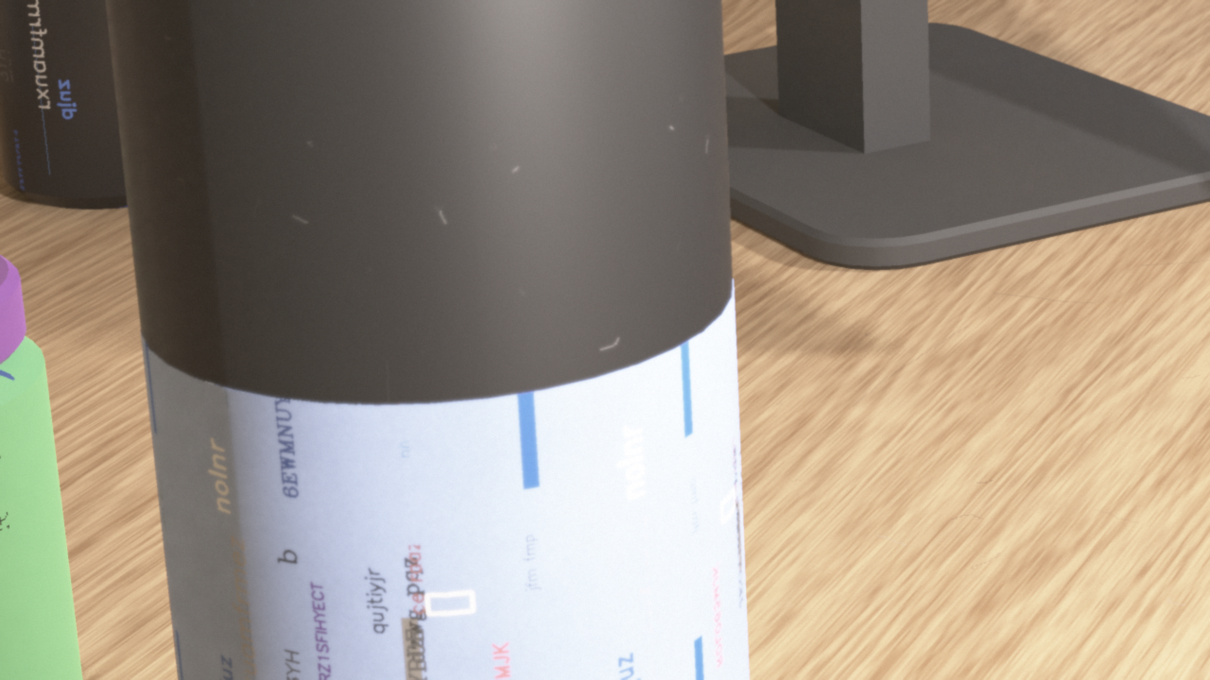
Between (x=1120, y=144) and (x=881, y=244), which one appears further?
(x=1120, y=144)

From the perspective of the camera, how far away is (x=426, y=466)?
17.21 inches

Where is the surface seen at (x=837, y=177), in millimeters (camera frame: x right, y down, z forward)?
(73, -51, 1009)

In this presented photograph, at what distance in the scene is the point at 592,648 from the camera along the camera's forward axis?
45.2cm

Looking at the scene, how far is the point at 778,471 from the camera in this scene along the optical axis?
2.656 ft

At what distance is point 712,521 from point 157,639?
0.30 meters

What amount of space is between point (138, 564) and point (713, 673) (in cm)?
32.9

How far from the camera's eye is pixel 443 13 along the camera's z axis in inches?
16.38

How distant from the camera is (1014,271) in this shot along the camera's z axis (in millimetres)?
945

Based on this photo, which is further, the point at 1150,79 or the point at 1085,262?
the point at 1150,79

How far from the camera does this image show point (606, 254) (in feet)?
1.43

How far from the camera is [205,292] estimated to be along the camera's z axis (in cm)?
44.1

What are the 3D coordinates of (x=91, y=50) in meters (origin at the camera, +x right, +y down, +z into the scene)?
(-0.165, -0.093, 1.025)

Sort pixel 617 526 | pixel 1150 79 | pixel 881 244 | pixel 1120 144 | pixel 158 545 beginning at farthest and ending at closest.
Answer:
pixel 1150 79, pixel 1120 144, pixel 881 244, pixel 158 545, pixel 617 526

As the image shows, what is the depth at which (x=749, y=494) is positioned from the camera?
79.7 cm

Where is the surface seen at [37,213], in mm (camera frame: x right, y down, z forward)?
(-186, -41, 1049)

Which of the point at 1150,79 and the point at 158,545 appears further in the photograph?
the point at 1150,79

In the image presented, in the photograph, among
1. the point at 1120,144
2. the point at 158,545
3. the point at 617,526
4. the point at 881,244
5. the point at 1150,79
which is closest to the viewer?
the point at 617,526

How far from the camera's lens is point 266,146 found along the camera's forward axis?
426 millimetres

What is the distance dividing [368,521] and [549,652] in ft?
0.11

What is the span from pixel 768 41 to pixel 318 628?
78.1 centimetres

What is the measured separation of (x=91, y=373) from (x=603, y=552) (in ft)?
1.57

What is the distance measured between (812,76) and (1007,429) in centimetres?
25.1
